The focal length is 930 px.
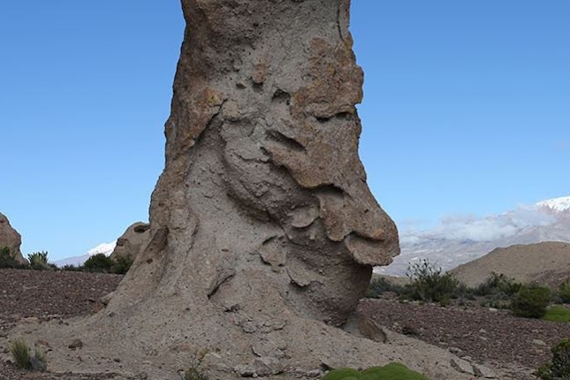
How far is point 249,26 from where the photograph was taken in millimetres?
11472

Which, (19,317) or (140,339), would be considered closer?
(140,339)

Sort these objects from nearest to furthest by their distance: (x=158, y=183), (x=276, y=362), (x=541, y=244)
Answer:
(x=276, y=362), (x=158, y=183), (x=541, y=244)

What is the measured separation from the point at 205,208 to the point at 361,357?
2.69 meters

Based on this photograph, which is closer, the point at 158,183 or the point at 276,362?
the point at 276,362

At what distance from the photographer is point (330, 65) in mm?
11524

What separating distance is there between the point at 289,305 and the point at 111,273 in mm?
11632

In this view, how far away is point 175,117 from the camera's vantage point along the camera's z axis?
12.5 meters

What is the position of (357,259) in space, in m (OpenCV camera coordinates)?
(0.89, 0.85, 11.41)

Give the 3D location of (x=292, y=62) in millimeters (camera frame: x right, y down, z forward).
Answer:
(99, -1590, 11551)

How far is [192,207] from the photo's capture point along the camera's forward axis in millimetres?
11682

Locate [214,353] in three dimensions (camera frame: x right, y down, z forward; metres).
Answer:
(-0.75, 1.76, 10.34)

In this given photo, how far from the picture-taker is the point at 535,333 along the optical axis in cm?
1482

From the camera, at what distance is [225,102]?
11.5 m

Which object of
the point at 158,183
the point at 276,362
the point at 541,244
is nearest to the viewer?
the point at 276,362

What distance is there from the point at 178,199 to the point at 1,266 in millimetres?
10966

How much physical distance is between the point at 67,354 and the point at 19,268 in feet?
37.7

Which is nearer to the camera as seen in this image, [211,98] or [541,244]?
[211,98]

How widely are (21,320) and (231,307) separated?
3.33 metres

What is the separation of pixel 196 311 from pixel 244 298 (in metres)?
0.59

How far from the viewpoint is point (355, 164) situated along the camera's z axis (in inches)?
459

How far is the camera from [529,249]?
5000cm

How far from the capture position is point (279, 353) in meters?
10.5
